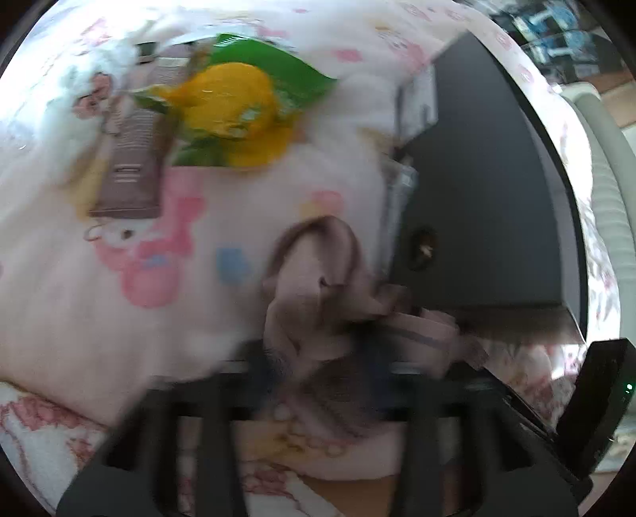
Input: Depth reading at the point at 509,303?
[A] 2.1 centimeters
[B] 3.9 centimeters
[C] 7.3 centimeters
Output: C
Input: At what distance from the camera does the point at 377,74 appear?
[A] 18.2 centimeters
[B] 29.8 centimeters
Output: A
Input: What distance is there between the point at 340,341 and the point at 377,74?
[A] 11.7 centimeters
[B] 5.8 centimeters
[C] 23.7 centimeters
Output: C
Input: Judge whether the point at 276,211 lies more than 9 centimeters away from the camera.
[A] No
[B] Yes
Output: B
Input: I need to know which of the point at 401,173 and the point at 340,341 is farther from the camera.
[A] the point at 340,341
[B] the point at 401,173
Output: B
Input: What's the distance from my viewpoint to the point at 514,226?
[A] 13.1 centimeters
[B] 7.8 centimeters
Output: B
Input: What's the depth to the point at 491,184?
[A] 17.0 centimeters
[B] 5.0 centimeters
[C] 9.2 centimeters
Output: C
